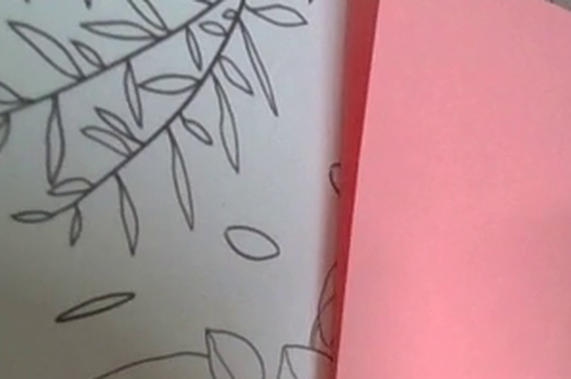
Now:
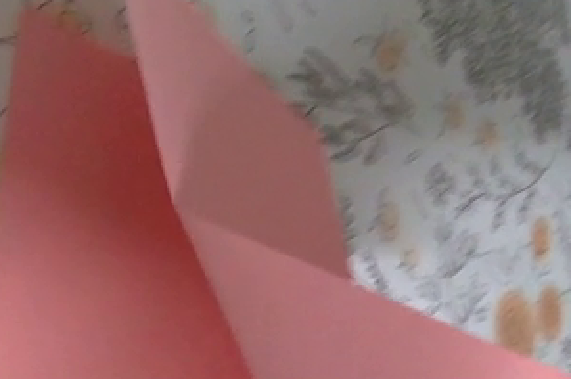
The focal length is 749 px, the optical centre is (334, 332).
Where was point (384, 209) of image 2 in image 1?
out of view
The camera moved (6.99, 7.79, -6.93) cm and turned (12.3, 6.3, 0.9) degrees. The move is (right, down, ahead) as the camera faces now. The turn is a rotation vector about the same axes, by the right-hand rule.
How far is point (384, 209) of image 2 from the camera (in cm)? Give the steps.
Match in image 1: out of view, so can't triangulate
Depth by eye: about 27.4 cm
